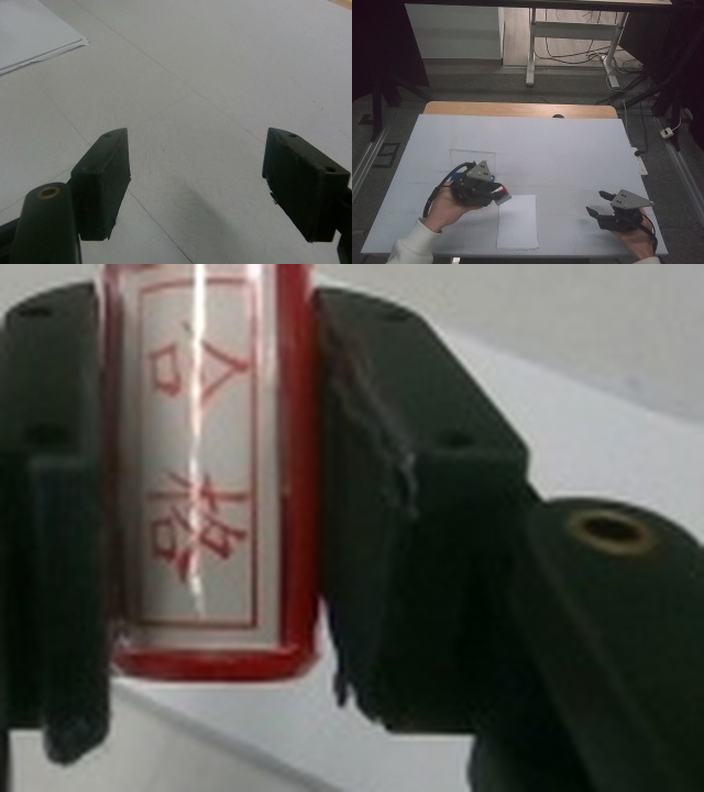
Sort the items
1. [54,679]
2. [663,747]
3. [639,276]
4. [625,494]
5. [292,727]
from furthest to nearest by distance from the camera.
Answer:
[639,276] > [625,494] > [292,727] > [54,679] > [663,747]

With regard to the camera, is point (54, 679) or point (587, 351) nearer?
point (54, 679)

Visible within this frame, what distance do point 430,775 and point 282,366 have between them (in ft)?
0.41

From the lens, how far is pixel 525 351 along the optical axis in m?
0.25

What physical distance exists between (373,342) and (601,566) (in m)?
0.03

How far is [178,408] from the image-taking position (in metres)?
0.10

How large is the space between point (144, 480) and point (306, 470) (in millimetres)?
16

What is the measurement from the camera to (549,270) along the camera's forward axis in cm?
25.8

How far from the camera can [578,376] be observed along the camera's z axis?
25.0cm

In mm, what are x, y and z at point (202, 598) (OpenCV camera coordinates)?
(-15, 7, 101)

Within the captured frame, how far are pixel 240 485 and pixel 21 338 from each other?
0.03m

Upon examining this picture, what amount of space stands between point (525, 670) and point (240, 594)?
29 millimetres

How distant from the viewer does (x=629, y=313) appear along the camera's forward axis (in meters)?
0.26

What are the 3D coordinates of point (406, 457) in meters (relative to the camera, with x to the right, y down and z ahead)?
(0.004, -0.006, 0.085)

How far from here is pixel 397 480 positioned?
87 millimetres

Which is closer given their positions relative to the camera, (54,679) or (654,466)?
(54,679)

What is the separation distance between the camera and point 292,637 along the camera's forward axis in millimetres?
104

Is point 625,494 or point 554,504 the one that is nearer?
point 554,504

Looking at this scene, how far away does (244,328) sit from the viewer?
0.10m

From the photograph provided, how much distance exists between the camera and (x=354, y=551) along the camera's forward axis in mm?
97

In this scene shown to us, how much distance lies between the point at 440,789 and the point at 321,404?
12.2cm

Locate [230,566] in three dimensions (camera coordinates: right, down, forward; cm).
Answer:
(-1.2, 0.4, 10.1)

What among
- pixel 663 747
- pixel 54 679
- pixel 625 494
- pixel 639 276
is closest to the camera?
pixel 663 747
